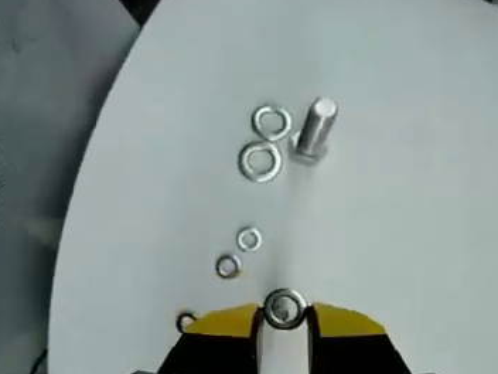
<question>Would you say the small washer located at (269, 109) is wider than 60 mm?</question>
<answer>No.</answer>
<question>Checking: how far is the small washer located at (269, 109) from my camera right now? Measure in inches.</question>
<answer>11 in.</answer>
